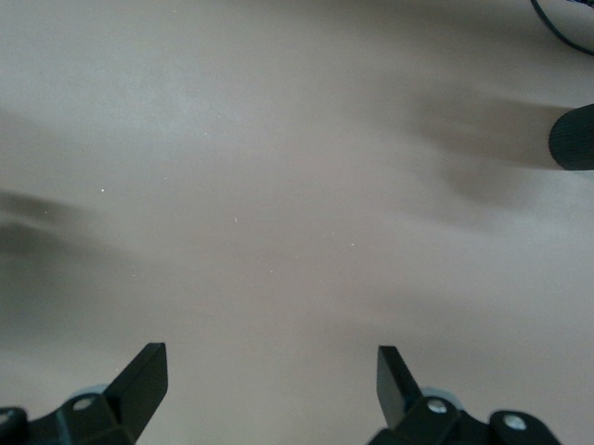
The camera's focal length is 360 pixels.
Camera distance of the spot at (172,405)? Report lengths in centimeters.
61.6 cm
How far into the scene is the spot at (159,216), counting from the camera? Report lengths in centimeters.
57.9 cm
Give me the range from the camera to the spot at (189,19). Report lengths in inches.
21.5 in
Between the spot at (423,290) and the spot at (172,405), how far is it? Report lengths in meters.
0.472 m
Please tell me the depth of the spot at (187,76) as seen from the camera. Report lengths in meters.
0.555 m
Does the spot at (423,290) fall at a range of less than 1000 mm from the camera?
yes
